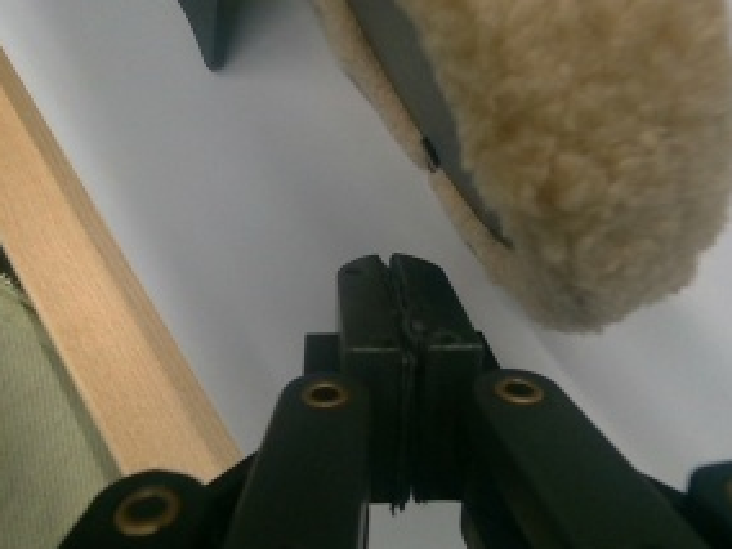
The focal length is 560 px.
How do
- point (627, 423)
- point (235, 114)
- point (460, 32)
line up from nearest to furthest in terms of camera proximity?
1. point (460, 32)
2. point (627, 423)
3. point (235, 114)

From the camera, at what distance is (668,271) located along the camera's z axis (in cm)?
8.5

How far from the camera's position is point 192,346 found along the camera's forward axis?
15.9cm

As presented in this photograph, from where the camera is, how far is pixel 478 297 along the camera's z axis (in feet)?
0.541

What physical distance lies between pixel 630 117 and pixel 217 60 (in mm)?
152

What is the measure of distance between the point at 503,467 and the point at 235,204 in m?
0.129

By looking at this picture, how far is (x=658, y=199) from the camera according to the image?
7.1 cm

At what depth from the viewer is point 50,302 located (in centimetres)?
17.0

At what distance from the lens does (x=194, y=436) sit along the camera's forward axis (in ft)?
0.507

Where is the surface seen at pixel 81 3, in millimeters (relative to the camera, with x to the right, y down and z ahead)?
(-100, -96, 189)

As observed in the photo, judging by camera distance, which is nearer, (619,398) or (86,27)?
(619,398)

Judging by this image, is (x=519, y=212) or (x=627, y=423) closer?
(x=519, y=212)

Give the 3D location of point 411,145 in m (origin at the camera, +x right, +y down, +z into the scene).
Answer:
(0.014, -0.040, 0.175)

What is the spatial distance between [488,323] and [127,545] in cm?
12.7

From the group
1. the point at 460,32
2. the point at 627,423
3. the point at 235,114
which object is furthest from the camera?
the point at 235,114

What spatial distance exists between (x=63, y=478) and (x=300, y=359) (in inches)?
3.82

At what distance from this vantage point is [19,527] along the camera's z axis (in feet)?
0.573

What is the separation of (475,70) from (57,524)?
19.5 cm

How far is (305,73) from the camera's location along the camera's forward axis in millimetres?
184

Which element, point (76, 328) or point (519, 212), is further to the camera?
point (76, 328)

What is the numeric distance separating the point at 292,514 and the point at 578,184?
1.88 inches

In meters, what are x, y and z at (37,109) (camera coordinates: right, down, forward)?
(-0.110, -0.055, 0.179)

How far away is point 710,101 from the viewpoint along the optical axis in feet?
0.213
